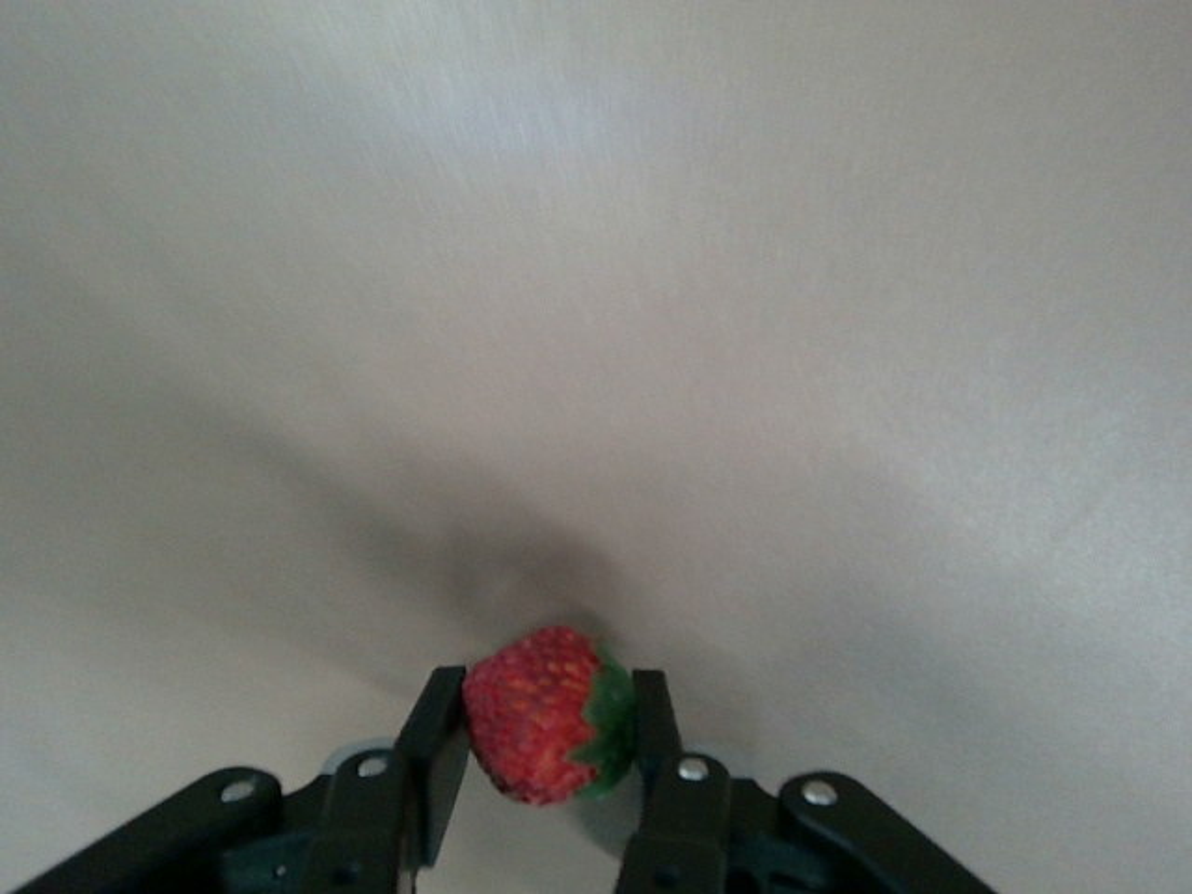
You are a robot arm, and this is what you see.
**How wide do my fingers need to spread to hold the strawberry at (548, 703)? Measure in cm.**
3

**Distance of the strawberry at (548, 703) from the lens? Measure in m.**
0.13

